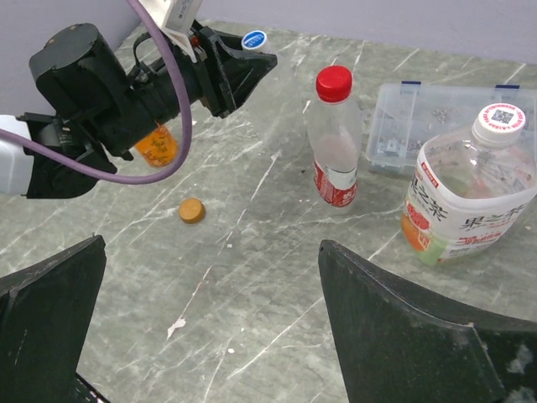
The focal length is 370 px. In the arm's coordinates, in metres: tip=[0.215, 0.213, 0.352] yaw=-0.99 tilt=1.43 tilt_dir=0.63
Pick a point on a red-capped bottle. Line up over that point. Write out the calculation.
Red-capped bottle: at (334, 138)
Going straight down, the gripper lands at: (306, 362)
Gap right in the picture ≈ 0.068 m
Gap up in the picture ≈ 0.190 m
Picture right, in the arm's axes = (cos(yaw), sin(yaw)) = (cos(-0.99), sin(-0.99)) = (0.549, -0.836)
Picture up, in the arm's axes = (-sin(yaw), cos(yaw)) = (0.836, 0.549)
Move = gap right × picture right + gap up × picture up = 0.068 × (0.549, -0.836) + 0.190 × (0.836, 0.549) = (0.196, 0.047) m
New position = tip + move = (0.215, 0.213) + (0.196, 0.047) = (0.411, 0.260) m
Length of the move = √(0.196² + 0.047²) = 0.202 m
Lined up already (within 0.02 m)? 0.202 ≥ 0.02, so no
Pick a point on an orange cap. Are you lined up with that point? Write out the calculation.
Orange cap: at (191, 211)
Going straight down, the gripper lands at: (306, 362)
Gap right in the picture ≈ -0.149 m
Gap up in the picture ≈ 0.220 m
Picture right, in the arm's axes = (cos(yaw), sin(yaw)) = (cos(-0.99), sin(-0.99)) = (0.549, -0.836)
Picture up, in the arm's axes = (-sin(yaw), cos(yaw)) = (0.836, 0.549)
Move = gap right × picture right + gap up × picture up = -0.149 × (0.549, -0.836) + 0.220 × (0.836, 0.549) = (0.102, 0.245) m
New position = tip + move = (0.215, 0.213) + (0.102, 0.245) = (0.317, 0.458) m
Length of the move = √(0.102² + 0.245²) = 0.265 m
Lined up (within 0.02 m)? 0.265 ≥ 0.02, so no
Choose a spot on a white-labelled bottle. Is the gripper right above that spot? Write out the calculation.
White-labelled bottle: at (469, 180)
Going straight down, the gripper lands at: (306, 362)
Gap right in the picture ≈ 0.166 m
Gap up in the picture ≈ 0.110 m
Picture right, in the arm's axes = (cos(yaw), sin(yaw)) = (cos(-0.99), sin(-0.99)) = (0.549, -0.836)
Picture up, in the arm's axes = (-sin(yaw), cos(yaw)) = (0.836, 0.549)
Move = gap right × picture right + gap up × picture up = 0.166 × (0.549, -0.836) + 0.110 × (0.836, 0.549) = (0.183, -0.078) m
New position = tip + move = (0.215, 0.213) + (0.183, -0.078) = (0.398, 0.135) m
Length of the move = √(0.183² + (-0.078)²) = 0.199 m
Lined up (within 0.02 m)? 0.199 ≥ 0.02, so no
